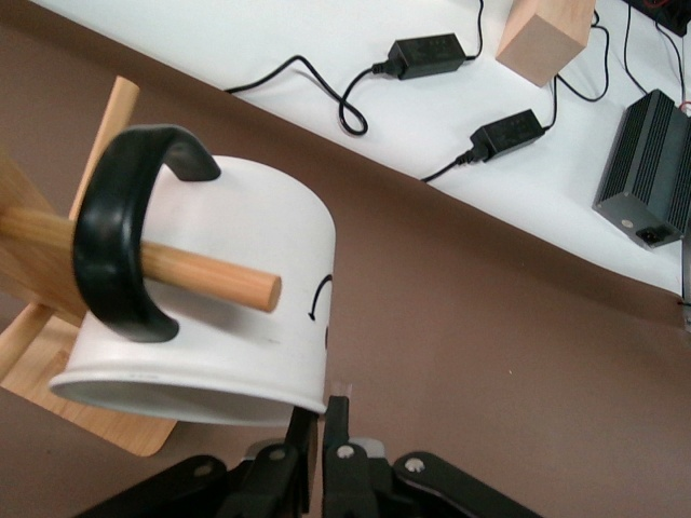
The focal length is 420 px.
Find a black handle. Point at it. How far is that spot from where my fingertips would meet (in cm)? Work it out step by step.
Where the fingertips would meet: pixel (322, 421), depth: about 16.4 cm
Black handle: pixel (106, 256), depth: about 9.1 cm
Ahead = object depth - fingertip depth = 9.1 - 16.4 = -7.3 cm
Right of the fingertips: about -4.3 cm
Down from the fingertips: about -6.4 cm
Straight-line distance = sqrt(ahead^2 + right^2 + down^2) = sqrt((-7.3)^2 + (-4.3)^2 + (-6.4)^2) = 10.6 cm
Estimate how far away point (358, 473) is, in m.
0.107
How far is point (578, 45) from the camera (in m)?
0.612
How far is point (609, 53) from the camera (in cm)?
78.2
